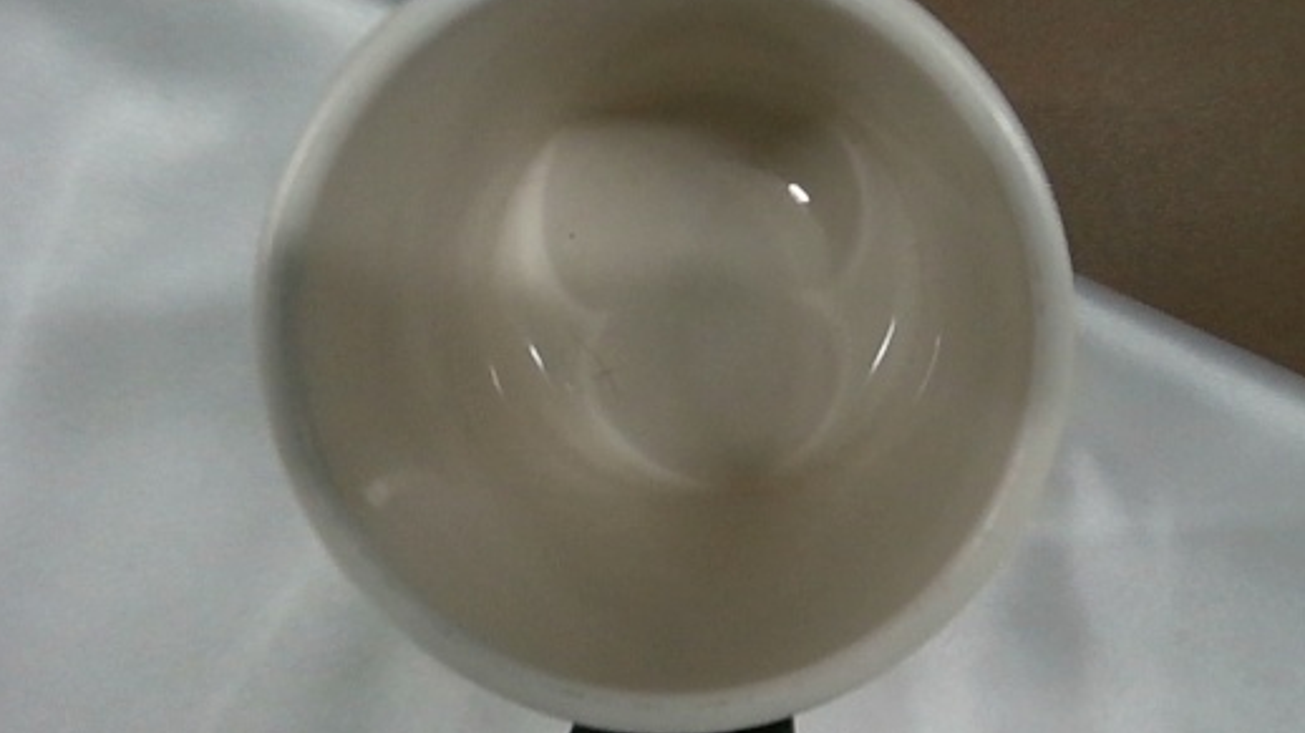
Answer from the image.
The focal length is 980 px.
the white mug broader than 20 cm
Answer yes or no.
No

